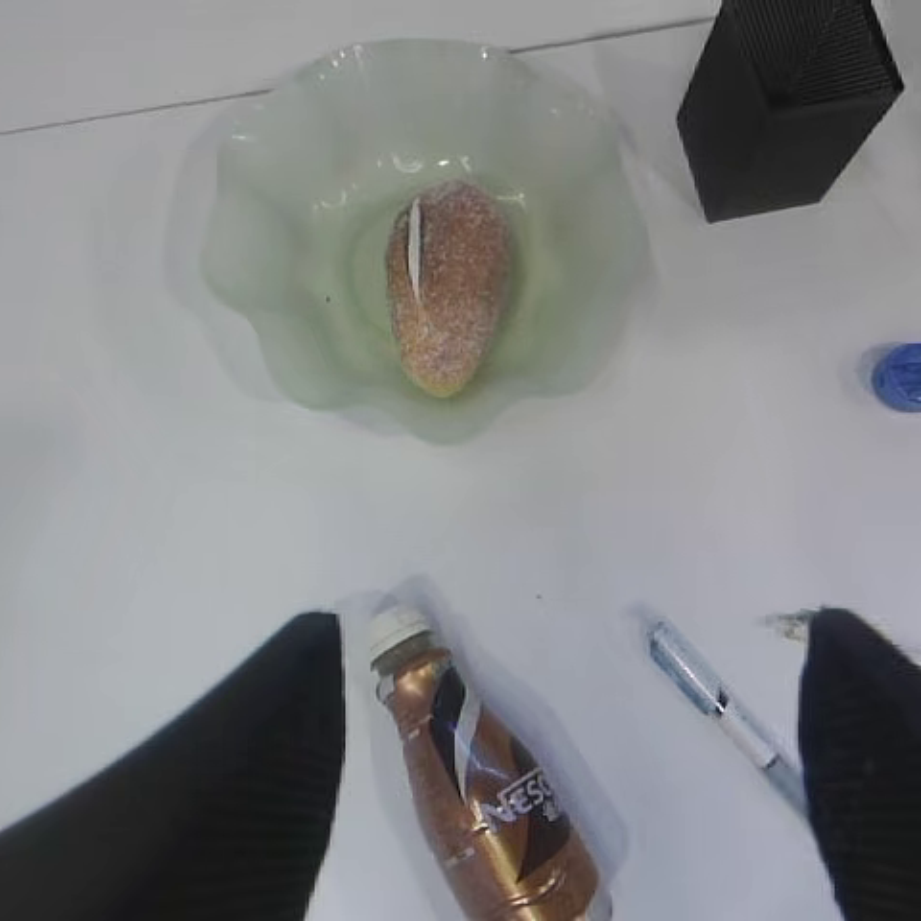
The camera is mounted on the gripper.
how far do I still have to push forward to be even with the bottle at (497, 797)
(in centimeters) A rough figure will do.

21 cm more.

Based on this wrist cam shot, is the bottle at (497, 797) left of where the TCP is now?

yes

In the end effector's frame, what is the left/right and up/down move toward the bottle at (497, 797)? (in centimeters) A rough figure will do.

Move 3 cm to the left and 21 cm down.

